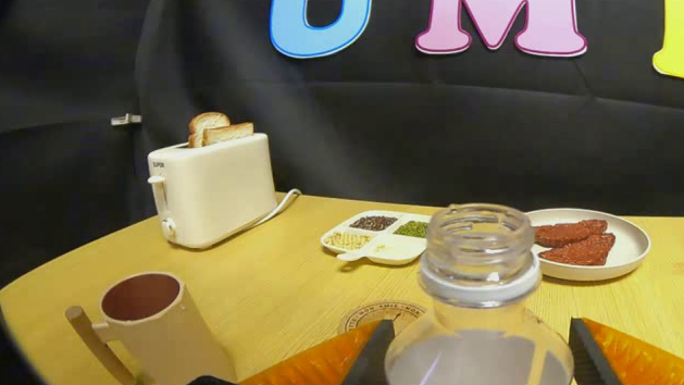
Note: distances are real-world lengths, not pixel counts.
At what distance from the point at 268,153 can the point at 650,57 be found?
76.3cm

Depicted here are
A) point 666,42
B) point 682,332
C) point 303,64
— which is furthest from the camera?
point 303,64

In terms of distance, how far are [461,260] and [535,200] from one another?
650 mm

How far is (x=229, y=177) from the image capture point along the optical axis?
56.2 centimetres

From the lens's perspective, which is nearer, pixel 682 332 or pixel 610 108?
pixel 682 332

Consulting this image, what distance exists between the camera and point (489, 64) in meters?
0.600

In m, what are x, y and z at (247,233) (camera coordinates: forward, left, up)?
(0.602, 0.169, -0.078)

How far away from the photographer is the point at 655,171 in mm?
496

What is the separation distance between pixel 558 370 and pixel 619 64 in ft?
2.256

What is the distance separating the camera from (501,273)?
0.260 feet

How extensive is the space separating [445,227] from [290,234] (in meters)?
0.494

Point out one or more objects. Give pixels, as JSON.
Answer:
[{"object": "cup", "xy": [154, 324]}, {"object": "round printed disc", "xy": [377, 313]}]

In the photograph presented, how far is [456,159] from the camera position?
0.681m

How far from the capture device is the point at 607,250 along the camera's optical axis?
344 millimetres

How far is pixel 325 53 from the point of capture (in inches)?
29.57

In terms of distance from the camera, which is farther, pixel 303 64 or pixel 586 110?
pixel 303 64

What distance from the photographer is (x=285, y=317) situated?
13.24 inches

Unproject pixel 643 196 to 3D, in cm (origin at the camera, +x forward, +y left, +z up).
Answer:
(52.1, -58.6, -1.5)
